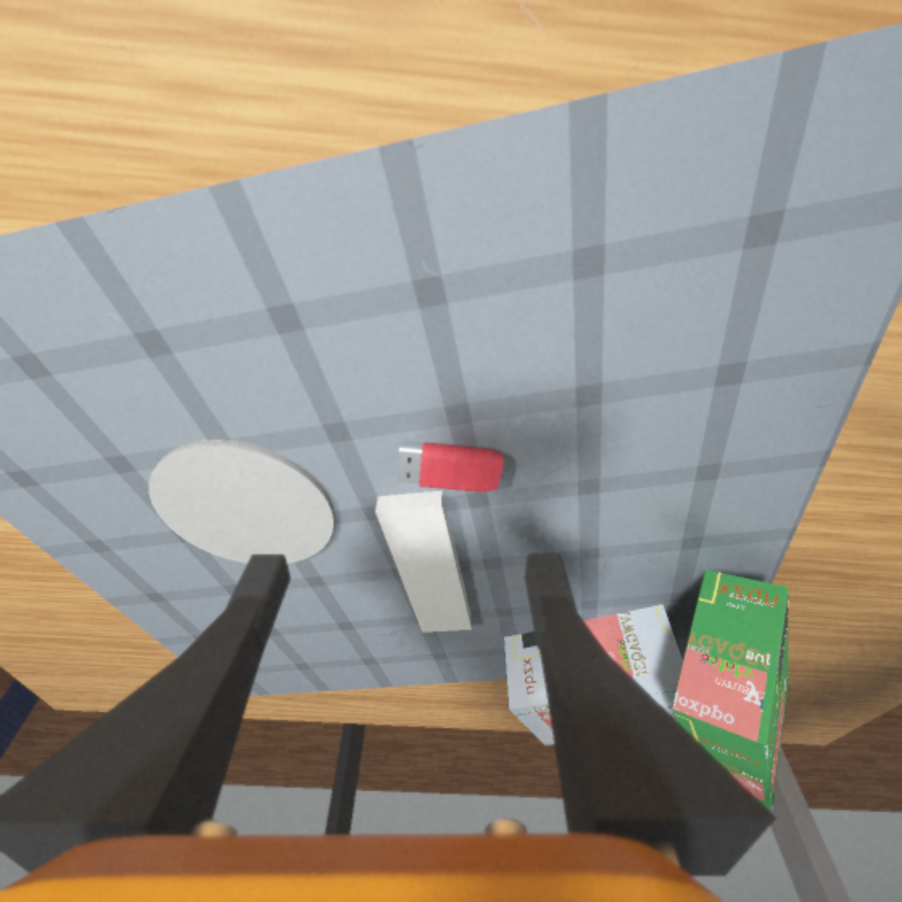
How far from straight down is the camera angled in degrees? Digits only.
41

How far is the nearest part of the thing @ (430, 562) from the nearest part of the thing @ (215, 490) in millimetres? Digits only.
23

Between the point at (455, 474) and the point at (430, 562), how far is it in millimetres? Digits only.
65

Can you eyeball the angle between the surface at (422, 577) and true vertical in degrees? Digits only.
90

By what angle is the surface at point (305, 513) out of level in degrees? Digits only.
0

